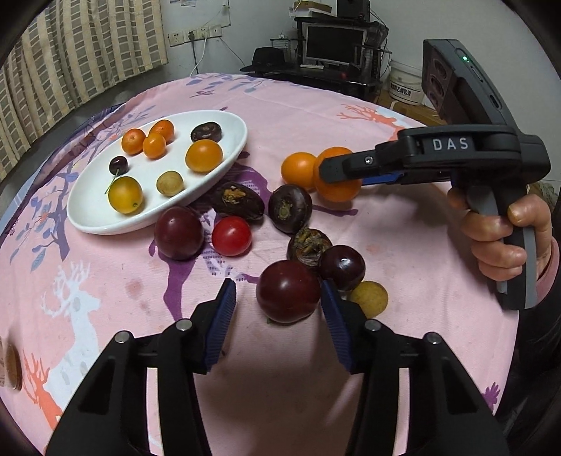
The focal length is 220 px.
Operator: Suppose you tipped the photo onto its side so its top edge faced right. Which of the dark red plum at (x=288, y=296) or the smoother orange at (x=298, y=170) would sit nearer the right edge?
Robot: the smoother orange
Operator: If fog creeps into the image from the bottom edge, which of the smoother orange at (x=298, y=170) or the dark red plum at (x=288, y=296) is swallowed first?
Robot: the dark red plum
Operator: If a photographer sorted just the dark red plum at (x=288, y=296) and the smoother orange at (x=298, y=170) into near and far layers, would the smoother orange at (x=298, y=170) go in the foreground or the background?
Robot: the background
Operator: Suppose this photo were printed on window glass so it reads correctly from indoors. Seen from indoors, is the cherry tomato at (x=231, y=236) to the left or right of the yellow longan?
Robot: left
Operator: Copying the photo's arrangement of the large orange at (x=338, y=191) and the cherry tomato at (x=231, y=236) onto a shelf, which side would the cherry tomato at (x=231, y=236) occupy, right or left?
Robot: left
